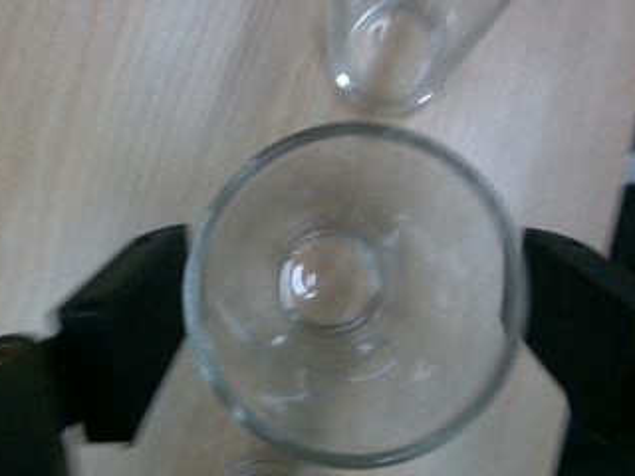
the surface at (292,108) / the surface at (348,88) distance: 1.0 in.
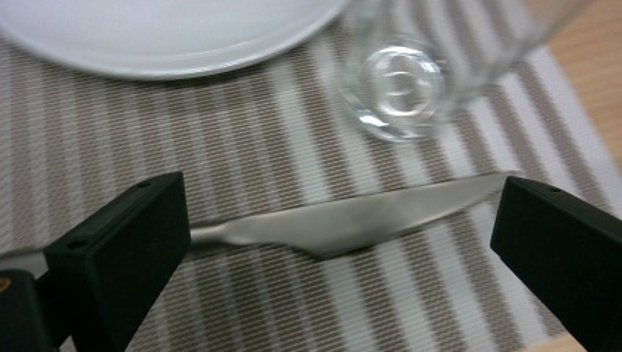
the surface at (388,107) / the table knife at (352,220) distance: 2.3 in.
